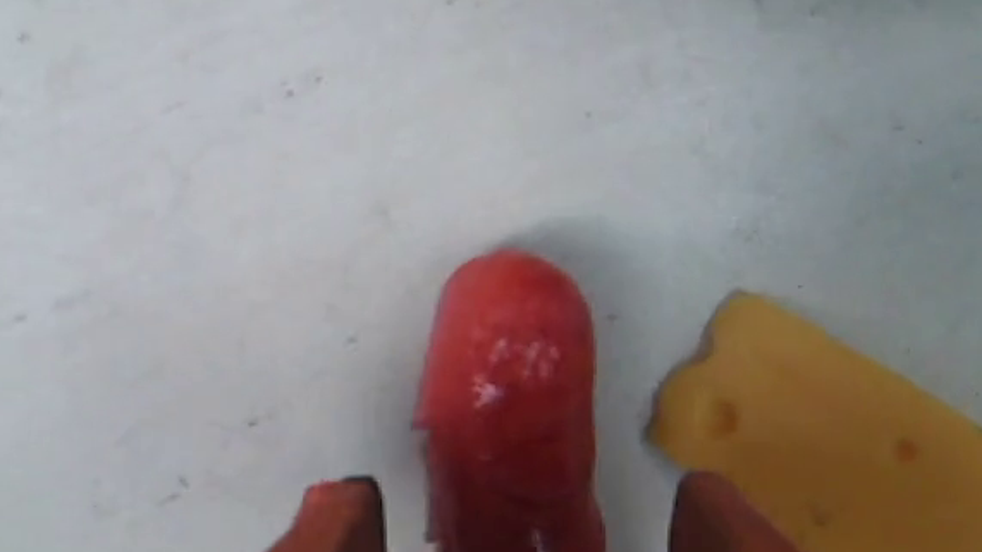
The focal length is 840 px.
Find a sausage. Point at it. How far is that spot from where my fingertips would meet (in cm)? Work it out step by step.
Where the fingertips would meet: pixel (532, 541), depth ~ 12.0 cm
Sausage: pixel (515, 460), depth ~ 12.5 cm
Ahead = object depth - fingertip depth = 12.5 - 12.0 = 0.5 cm
Right of the fingertips ~ -0.3 cm
Down from the fingertips ~ -1.1 cm
Distance = sqrt(ahead**2 + right**2 + down**2) = sqrt(0.5**2 + (-0.3)**2 + (-1.1)**2) = 1.2 cm
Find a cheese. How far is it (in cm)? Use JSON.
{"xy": [876, 484], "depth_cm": 13.2}
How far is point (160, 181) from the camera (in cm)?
12.6
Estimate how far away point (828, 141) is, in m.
0.143
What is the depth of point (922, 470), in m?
0.130
